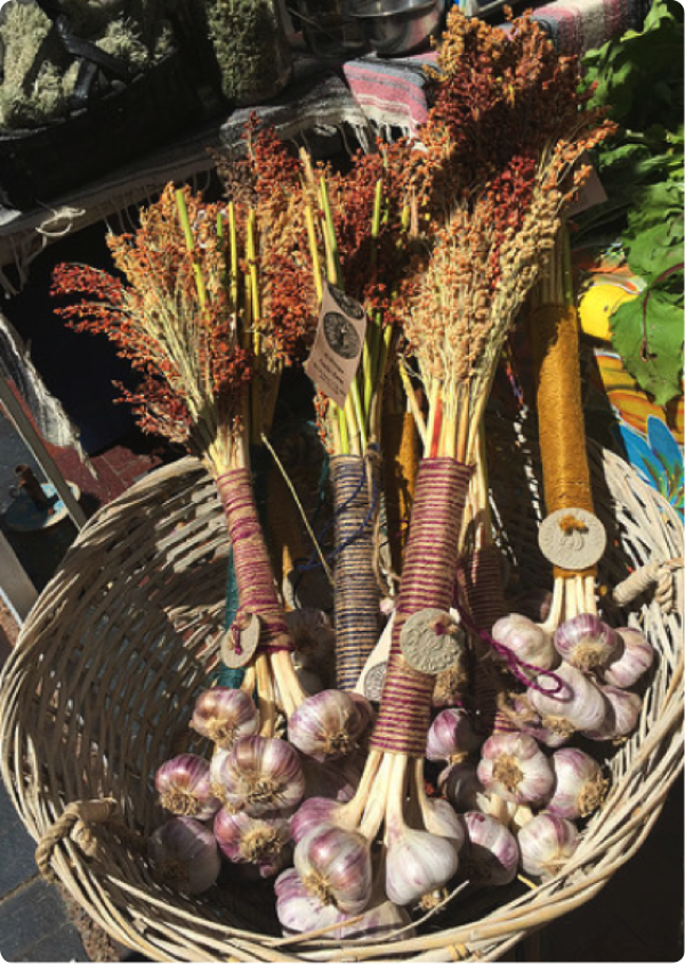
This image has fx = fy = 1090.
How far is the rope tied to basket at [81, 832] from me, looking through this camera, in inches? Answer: ~24.4 inches
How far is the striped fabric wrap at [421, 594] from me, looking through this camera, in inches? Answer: ~26.6 inches
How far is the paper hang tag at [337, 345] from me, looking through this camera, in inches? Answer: ~27.4 inches
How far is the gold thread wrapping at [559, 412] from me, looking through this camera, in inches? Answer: ~30.7 inches
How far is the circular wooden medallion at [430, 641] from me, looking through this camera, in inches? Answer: ~25.6 inches
